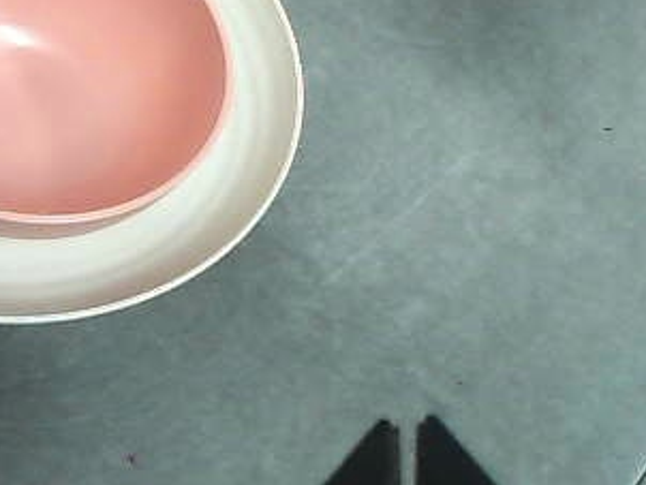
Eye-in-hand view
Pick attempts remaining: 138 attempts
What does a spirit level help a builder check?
It helps a builder check whether a surface is perfectly horizontal or vertical.
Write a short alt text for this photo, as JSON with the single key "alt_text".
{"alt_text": "Dishes at the upper left of a plain surface, with the tips of a gripper at the bottom edge"}
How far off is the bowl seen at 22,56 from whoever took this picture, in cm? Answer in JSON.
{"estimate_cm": 36.3}
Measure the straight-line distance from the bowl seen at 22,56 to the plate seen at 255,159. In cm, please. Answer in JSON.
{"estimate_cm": 9.9}
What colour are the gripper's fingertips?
Black
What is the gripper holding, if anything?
Nothing
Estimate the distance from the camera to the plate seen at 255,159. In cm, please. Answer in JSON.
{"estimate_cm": 33.2}
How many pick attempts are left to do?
There are 138 pick attempts left to do.
